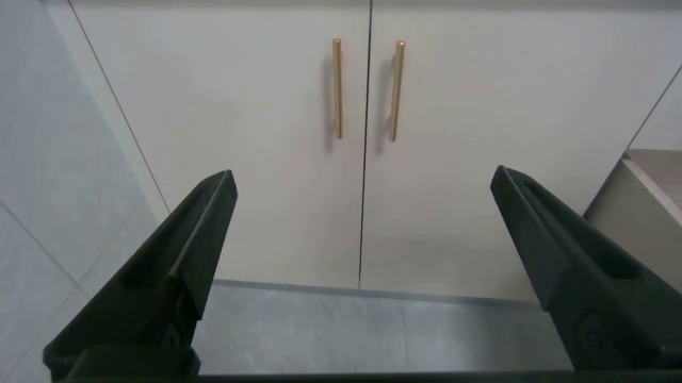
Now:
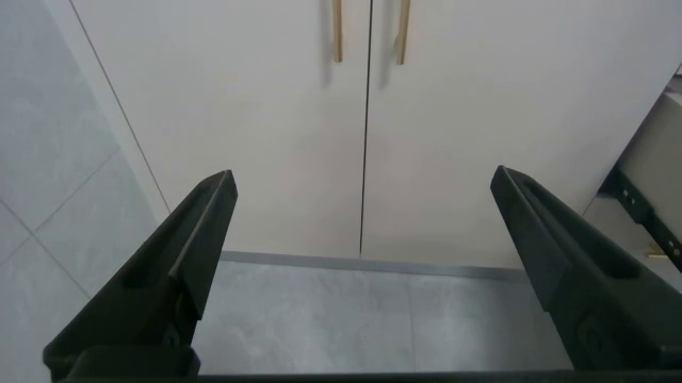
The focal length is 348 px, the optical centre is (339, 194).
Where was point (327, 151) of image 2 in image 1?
[329, 203]
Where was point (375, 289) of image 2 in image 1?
[373, 314]
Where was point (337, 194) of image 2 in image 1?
[338, 236]
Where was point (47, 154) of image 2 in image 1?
[87, 214]
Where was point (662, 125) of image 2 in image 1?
[620, 188]
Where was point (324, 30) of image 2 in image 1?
[327, 112]
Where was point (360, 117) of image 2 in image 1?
[358, 178]
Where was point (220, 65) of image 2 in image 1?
[236, 137]
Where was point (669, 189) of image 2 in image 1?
[624, 246]
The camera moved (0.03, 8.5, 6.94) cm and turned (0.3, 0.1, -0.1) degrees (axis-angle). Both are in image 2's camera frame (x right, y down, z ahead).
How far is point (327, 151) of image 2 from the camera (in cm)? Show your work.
Match in image 1: (329, 203)
Lens distortion: small
Corrected for the turn = (329, 203) rotated by (-0.3, -0.1, 0.1) degrees = (328, 205)
Shift in y = 205 - 151 = 54 px
Pixels from centre = 205 - 194 = 11 px
Depth = (focal length * move down - pixels from centre * move ahead) / shift = (348 * 8.5 - 11 * 6.94) / 54 = (2958 - 76.34) / 54 = 2881.66 / 54 = 53.4 cm
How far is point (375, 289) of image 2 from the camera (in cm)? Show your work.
Match in image 1: (373, 314)
Lens distortion: small
Corrected for the turn = (373, 314) rotated by (-0.3, -0.1, 0.1) degrees = (372, 316)
Shift in y = 316 - 289 = 27 px
Pixels from centre = 316 - 194 = 122 px
Depth = (focal length * move down - pixels from centre * move ahead) / shift = (348 * 8.5 - 122 * 6.94) / 27 = (2958 - 846.68) / 27 = 2111.32 / 27 = 78.2 cm
